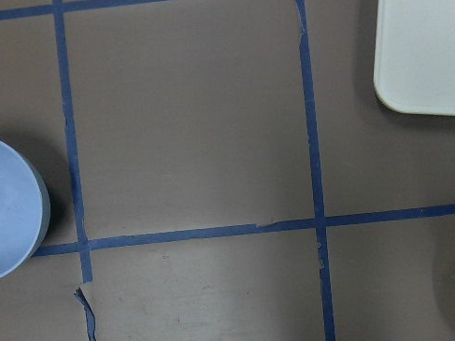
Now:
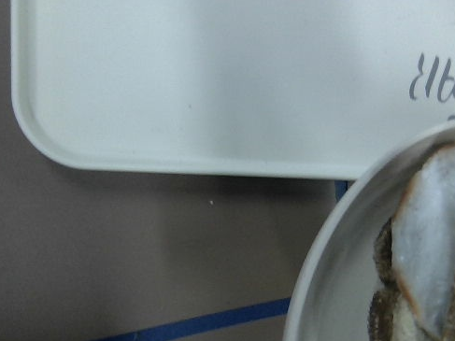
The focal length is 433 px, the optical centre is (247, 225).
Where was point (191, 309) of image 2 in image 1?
[453, 199]
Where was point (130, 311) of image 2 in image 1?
[418, 196]
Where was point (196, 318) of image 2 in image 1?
out of view
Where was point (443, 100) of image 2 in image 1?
out of view
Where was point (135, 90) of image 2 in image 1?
[431, 71]
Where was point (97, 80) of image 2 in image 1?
[411, 67]
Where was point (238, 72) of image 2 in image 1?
out of view
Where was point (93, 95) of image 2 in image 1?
[409, 75]
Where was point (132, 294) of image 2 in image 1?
[420, 187]
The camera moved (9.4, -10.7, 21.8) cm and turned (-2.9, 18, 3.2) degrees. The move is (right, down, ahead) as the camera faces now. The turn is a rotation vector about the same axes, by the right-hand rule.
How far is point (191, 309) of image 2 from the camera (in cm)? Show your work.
Same point in image 1: (453, 199)
Lens distortion: small
Without the rotation = (453, 199) rotated by (2.9, -18, -3.2) degrees = (302, 173)
Disparity in y = 173 − 309 = -136 px
Pixels from centre = 173 − 225 = -52 px
Depth = (focal length × move down − pixels from centre × move ahead) ÷ disparity = (433 × (-10.7) − (-52) × 21.8) ÷ (-136) = (-4633.1 − (-1133.6)) ÷ (-136) = -3499.5 ÷ (-136) = 25.7 cm
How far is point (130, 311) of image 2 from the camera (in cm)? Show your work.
Same point in image 1: (418, 196)
Lens distortion: small
Without the rotation = (418, 196) rotated by (2.9, -18, -3.2) degrees = (272, 171)
Disparity in x = 272 − 130 = 142 px
Pixels from centre = 272 − 247 = 25 px
Depth = (focal length × move right − pixels from centre × move ahead) ÷ disparity = (433 × 9.4 − 25 × 21.8) ÷ 142 = (4070.2 − 545) ÷ 142 = 3525.2 ÷ 142 = 24.8 cm
